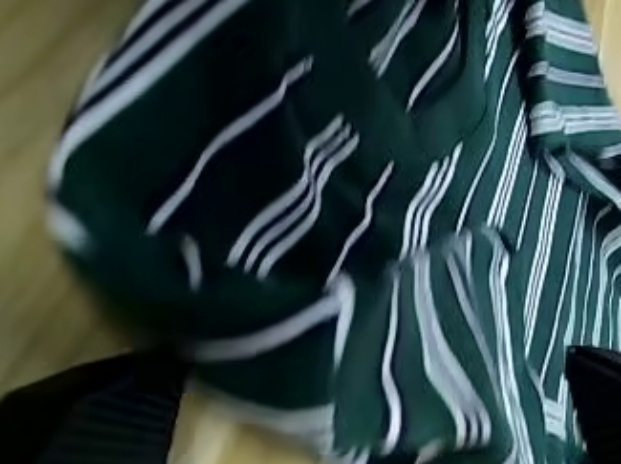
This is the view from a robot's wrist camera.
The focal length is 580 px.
camera-to-pixel column 444, row 275 distance: 16.0 cm
Euclidean pixel column 128, row 407–pixel column 444, row 275: 10.1 cm
camera depth of pixel column 67, row 134: 10.2 cm
pixel column 616, row 296 distance from lens: 28.8 cm
depth to pixel column 128, row 407: 8.2 cm
